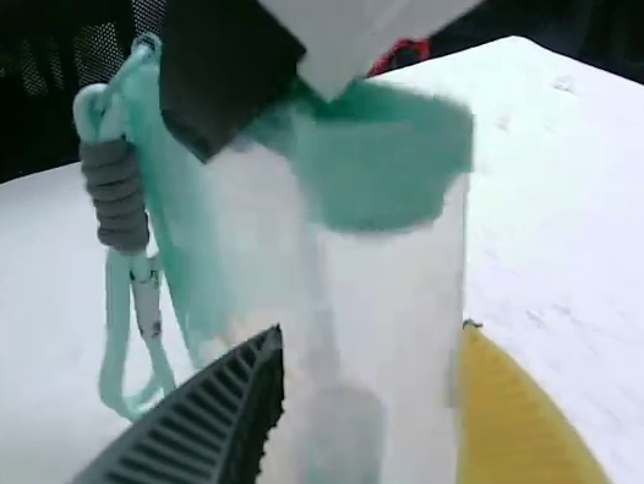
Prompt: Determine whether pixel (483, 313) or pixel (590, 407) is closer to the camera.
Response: Pixel (590, 407)

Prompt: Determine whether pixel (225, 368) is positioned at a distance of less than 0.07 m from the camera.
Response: No

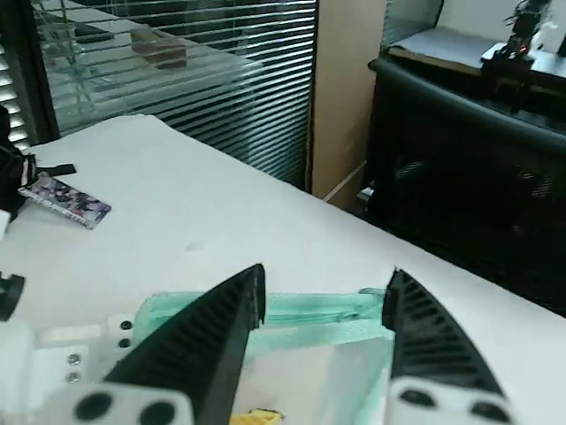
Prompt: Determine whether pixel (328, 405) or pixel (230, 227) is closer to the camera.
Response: Pixel (328, 405)

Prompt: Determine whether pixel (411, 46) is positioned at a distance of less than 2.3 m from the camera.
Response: Yes

